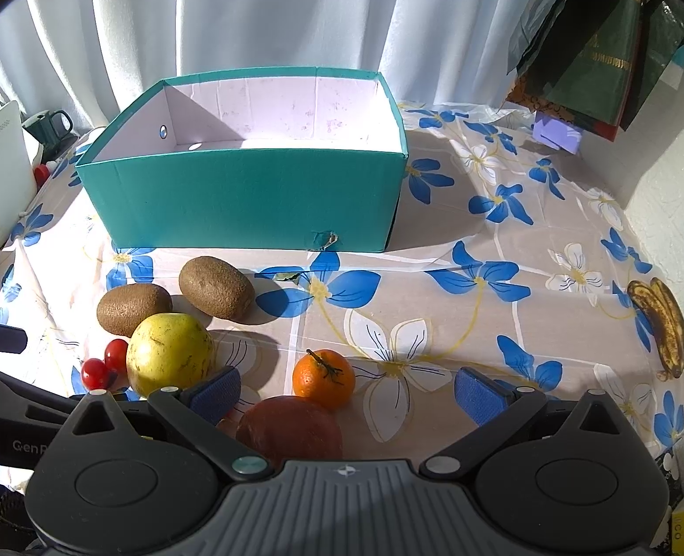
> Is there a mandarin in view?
yes
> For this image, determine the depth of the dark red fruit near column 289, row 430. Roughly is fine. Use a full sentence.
The camera's distance to the dark red fruit near column 289, row 430 comes out to 156 millimetres.
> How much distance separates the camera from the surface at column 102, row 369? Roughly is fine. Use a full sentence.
Seen from the camera, the surface at column 102, row 369 lies at a depth of 198 millimetres.
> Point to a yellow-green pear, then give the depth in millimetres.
column 168, row 353, 177 millimetres
